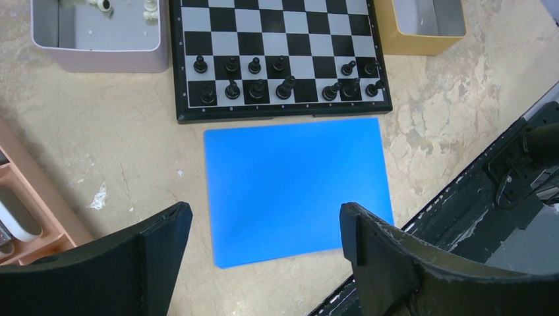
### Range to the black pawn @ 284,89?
34.5 cm

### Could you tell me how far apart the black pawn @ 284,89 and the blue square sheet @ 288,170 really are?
10.0 cm

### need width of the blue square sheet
15.6 cm

